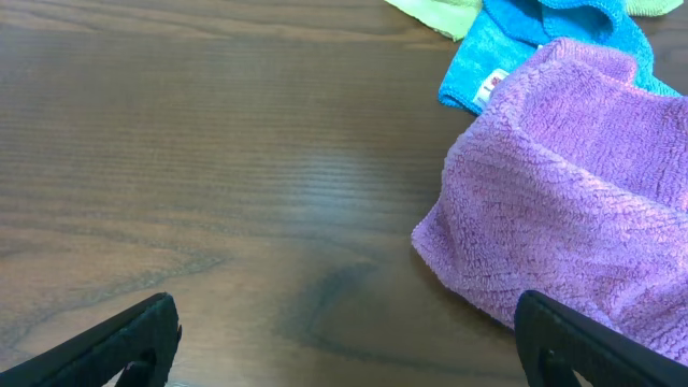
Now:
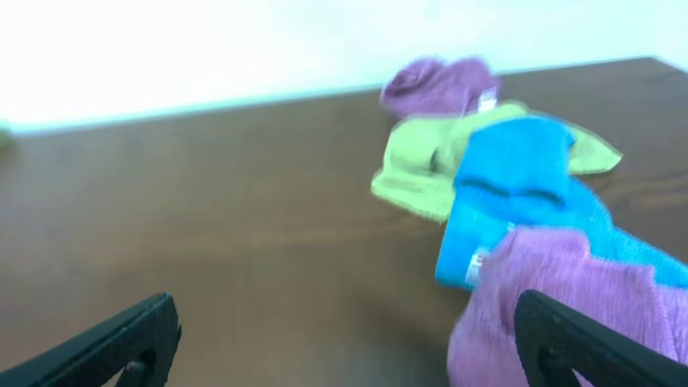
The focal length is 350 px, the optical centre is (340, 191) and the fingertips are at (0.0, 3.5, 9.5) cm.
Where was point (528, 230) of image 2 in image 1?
[573, 41]
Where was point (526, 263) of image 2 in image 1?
[563, 73]
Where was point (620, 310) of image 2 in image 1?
[646, 144]
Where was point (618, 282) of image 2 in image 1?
[655, 116]
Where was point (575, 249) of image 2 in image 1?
[620, 73]
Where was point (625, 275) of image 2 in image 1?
[667, 108]
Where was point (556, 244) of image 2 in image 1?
[600, 63]
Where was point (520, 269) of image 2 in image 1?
[555, 78]
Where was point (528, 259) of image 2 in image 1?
[567, 69]
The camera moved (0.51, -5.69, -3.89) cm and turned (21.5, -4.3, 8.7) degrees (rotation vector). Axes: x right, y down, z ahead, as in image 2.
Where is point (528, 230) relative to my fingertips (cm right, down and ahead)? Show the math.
Same point in image 1: (573, 41)
Lens distortion: small
With the camera's turn undone = (573, 41) rotated by (-21.5, 4.3, -8.7) degrees = (572, 144)
Disparity in y = 144 − 230 = -86 px
Pixels from centre = 144 − 191 = -47 px
Depth = (focal length × move down − pixels from centre × move ahead) ÷ disparity = (350 × (-5.69) − (-47) × (-3.89)) ÷ (-86) = (-1991.5 − 182.83) ÷ (-86) = -2174.33 ÷ (-86) = 25.3 cm
Right of the camera = (x − centre x) × depth ÷ focal length = (528 − 340) × 25.3 ÷ 350 = 13.6 cm
Down from the camera = (y − centre y) × depth ÷ focal length = (230 − 191) × 25.3 ÷ 350 = 2.8 cm
From the fingertips = (right, down, depth) − fingertips = (13.6, 2.8, 25.3) − (0.0, 3.5, 9.5) = (13.6, -0.7, 15.8) cm
Between the fingers? no
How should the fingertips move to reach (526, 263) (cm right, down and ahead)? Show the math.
Same point in image 1: (563, 73)
Lens distortion: small
With the camera's turn undone = (563, 73) rotated by (-21.5, 4.3, -8.7) degrees = (574, 173)
Disparity in y = 173 − 263 = -90 px
Pixels from centre = 173 − 191 = -18 px
Depth = (focal length × move down − pixels from centre × move ahead) ÷ disparity = (350 × (-5.69) − (-18) × (-3.89)) ÷ (-90) = (-1991.5 − 70.02) ÷ (-90) = -2061.52 ÷ (-90) = 22.9 cm
Right of the camera = (x − centre x) × depth ÷ focal length = (526 − 340) × 22.9 ÷ 350 = 12.2 cm
Down from the camera = (y − centre y) × depth ÷ focal length = (263 − 191) × 22.9 ÷ 350 = 4.7 cm
From the fingertips = (right, down, depth) − fingertips = (12.2, 4.7, 22.9) − (0.0, 3.5, 9.5) = (12.2, 1.2, 13.4) cm
Between the fingers? no
